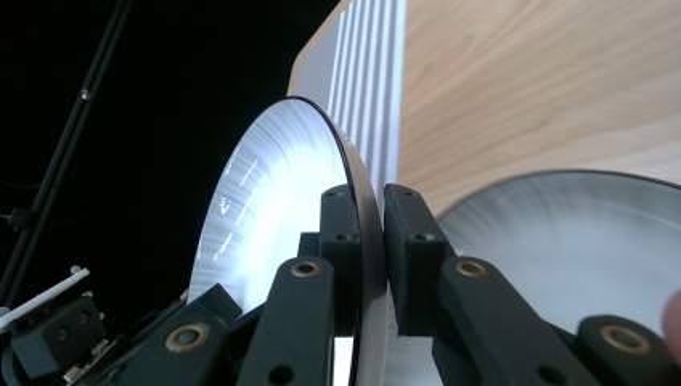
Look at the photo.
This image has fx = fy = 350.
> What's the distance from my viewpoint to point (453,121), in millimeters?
253 mm
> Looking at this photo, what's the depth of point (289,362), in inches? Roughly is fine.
2 in
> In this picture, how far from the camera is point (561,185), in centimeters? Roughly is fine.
13 cm
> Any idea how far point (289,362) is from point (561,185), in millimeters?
126 mm
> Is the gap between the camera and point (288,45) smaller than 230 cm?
Yes
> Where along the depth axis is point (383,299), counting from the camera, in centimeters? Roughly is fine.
9 cm
